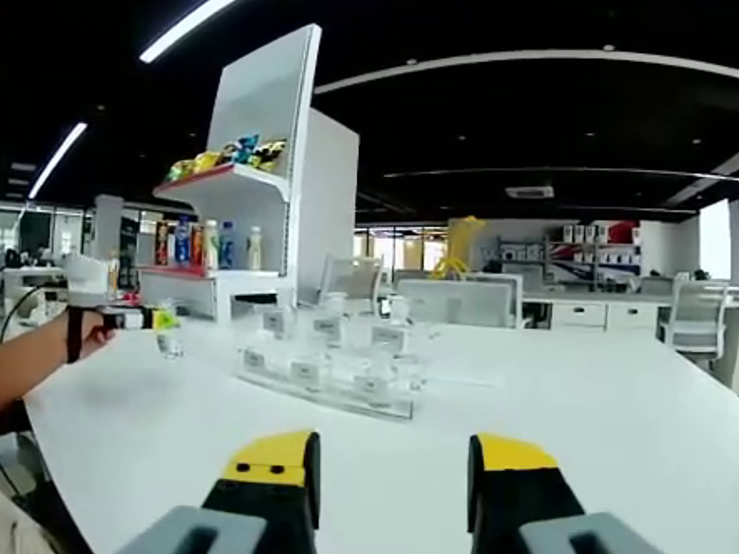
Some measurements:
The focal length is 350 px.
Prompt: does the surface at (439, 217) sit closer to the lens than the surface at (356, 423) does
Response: no

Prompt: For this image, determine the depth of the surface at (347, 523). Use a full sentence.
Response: The surface at (347, 523) lies at roughly 0.23 metres from the camera.

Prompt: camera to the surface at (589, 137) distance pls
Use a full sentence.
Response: From the viewpoint of this photo, the surface at (589, 137) is 3.50 metres away.

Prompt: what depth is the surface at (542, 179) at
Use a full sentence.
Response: The z-distance from the camera to the surface at (542, 179) is 4.78 metres.

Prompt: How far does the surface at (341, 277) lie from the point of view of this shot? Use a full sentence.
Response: Judging by eye, the surface at (341, 277) is 2.33 metres from the camera.

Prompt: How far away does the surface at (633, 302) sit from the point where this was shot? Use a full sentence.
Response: In this image, the depth of the surface at (633, 302) is roughly 1.92 metres.

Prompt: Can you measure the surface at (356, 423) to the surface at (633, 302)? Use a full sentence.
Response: Between the surface at (356, 423) and the surface at (633, 302), the distance is 2.35 metres.

